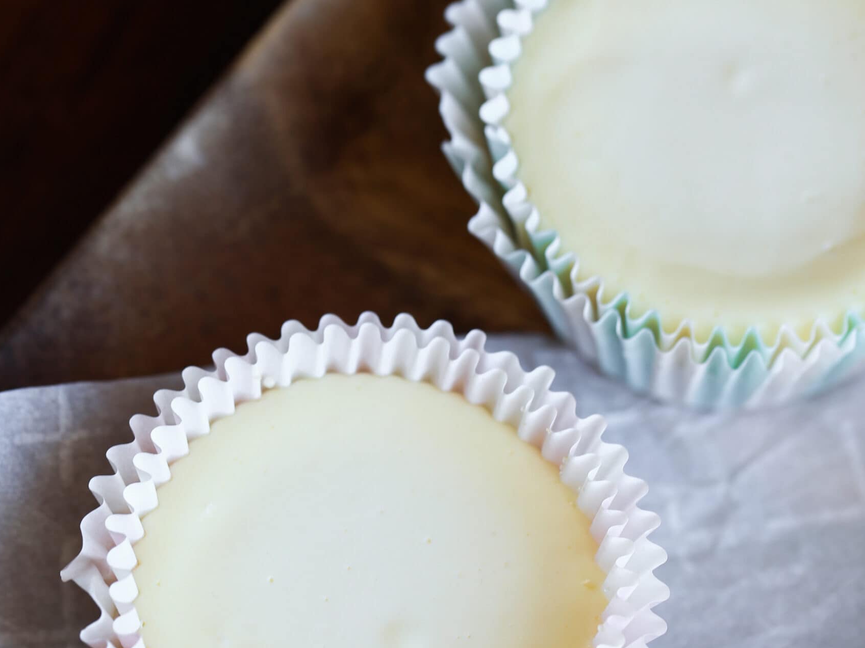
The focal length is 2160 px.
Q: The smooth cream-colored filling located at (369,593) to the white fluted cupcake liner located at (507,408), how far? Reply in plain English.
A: Measured point to point, the smooth cream-colored filling located at (369,593) and the white fluted cupcake liner located at (507,408) are 30 millimeters apart.
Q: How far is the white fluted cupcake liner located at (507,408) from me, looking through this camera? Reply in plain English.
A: From the viewpoint of this photo, the white fluted cupcake liner located at (507,408) is 267 millimeters away.
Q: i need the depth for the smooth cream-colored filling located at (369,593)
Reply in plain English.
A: From the lens, the smooth cream-colored filling located at (369,593) is about 260 millimeters away.
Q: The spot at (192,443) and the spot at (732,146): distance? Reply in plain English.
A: The vector from the spot at (192,443) to the spot at (732,146) has a length of 79 millimeters.
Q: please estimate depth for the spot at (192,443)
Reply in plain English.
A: The spot at (192,443) appears at a camera distance of 265 millimeters.
